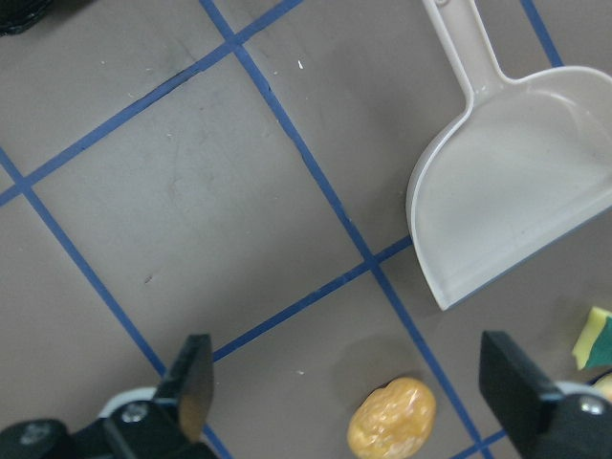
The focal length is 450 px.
I want to know how far the spot at (36,226) is from the camera. In cm, please. Return JSON.
Answer: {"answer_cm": 42.3}
Given the spot at (40,426) and the spot at (364,130), return the one closer to the camera. Return JSON.
Answer: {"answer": "spot at (40,426)"}
Tell me how far it is between the spot at (201,92) and the spot at (364,130). In cm, please. Return JSON.
Answer: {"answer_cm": 15.3}
Need depth of the spot at (201,92) from the camera. In cm, please. Return JSON.
Answer: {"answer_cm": 40.3}
does the camera sit more than 20 centimeters from the spot at (310,173)
Return JSON.
Answer: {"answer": true}
Determine the distance from the spot at (40,426) to the spot at (317,56). In cm, please. Return JSON.
Answer: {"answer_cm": 37.0}
Estimate the distance from the camera to the spot at (442,251). In cm, please. Return JSON.
Answer: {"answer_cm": 43.2}
Let me know whether the spot at (317,56) is farther from the camera than 22 centimeters. Return JSON.
Answer: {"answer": true}
